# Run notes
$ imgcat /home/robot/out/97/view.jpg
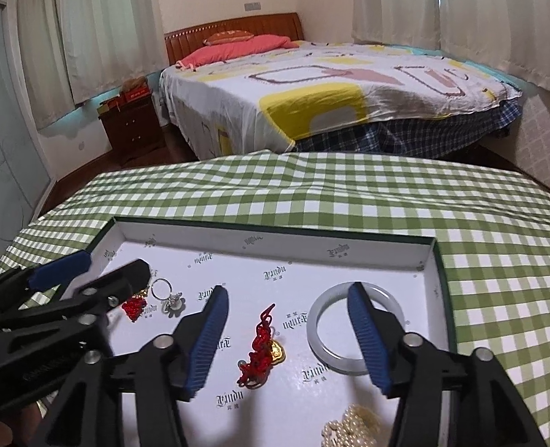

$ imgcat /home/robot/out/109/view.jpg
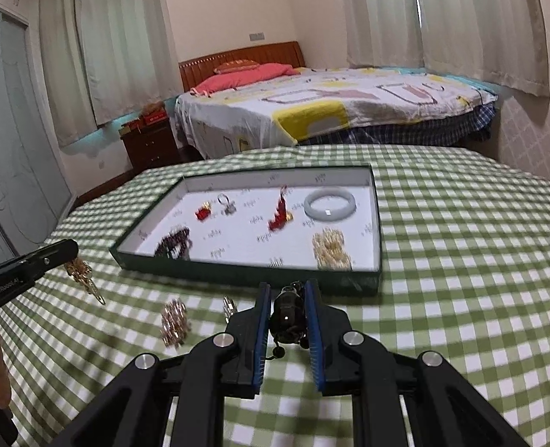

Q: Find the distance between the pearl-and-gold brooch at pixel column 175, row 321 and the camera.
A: About 21.7 centimeters
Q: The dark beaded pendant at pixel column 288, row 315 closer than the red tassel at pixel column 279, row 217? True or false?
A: True
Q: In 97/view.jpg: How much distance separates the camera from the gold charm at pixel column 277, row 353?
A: About 15.7 centimeters
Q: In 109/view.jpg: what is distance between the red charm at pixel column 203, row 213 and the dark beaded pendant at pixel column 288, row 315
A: About 30.5 centimeters
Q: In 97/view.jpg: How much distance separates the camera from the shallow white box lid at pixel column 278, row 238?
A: About 21.1 centimeters
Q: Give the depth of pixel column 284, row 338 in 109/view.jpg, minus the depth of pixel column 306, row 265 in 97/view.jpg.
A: -11.1 centimeters
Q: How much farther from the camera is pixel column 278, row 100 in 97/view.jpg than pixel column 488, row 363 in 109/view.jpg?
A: 27.8 centimeters
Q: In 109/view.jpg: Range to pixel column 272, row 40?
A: About 236.3 centimeters
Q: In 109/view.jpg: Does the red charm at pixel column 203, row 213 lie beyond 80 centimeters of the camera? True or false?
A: False
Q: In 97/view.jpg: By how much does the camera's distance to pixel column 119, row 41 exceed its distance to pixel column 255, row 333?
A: About 129.3 centimeters
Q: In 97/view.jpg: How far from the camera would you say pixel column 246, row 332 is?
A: About 17.6 centimeters
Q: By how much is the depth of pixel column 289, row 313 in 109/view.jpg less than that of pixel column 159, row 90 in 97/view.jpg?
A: 179.6 centimeters
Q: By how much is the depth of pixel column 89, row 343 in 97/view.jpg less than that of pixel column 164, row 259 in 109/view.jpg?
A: 19.1 centimeters
